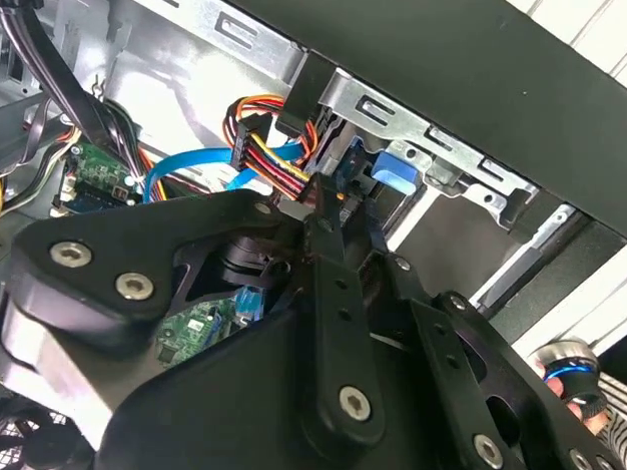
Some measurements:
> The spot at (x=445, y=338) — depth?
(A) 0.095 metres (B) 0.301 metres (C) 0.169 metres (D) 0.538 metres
A
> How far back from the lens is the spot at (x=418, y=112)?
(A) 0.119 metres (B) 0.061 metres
A
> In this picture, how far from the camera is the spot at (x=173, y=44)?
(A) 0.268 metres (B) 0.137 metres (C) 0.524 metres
A
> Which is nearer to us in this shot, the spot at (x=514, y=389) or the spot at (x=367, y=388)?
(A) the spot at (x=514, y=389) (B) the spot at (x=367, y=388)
B
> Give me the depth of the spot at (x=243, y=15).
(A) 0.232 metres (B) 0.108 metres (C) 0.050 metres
B
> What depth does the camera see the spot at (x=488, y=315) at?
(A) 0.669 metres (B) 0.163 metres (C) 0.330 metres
B
